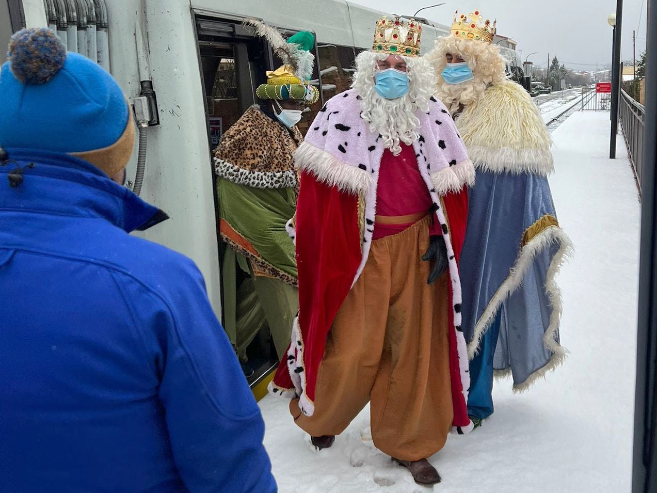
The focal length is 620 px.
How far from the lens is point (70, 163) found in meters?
1.02

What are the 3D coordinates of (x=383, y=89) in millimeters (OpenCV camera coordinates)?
(246, -702, 2751)

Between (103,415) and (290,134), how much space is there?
2764 mm

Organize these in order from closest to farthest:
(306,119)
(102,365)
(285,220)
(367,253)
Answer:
1. (102,365)
2. (367,253)
3. (285,220)
4. (306,119)

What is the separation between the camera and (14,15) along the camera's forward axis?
2299 millimetres

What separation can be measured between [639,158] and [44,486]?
33.3ft

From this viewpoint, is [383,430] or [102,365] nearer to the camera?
[102,365]

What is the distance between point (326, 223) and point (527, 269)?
1.06 m

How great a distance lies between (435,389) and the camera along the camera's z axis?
287 centimetres

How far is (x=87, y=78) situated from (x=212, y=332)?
0.48m

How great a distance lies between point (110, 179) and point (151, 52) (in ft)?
6.85

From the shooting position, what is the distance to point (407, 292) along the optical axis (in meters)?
2.77

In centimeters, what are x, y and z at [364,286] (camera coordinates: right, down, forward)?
(16, 18, 275)

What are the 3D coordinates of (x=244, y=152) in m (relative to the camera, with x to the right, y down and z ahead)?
(-0.44, -0.50, 3.27)

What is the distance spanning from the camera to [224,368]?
1094 mm

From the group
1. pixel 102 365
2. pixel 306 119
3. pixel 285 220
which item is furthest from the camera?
pixel 306 119

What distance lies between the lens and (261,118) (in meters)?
3.37

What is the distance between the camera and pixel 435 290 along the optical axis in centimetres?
289

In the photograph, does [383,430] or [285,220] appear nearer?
[383,430]

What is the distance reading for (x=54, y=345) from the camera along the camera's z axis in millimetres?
953

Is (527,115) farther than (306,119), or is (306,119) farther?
(306,119)

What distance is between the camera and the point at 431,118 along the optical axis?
2832mm

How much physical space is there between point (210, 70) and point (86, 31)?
50.3 inches
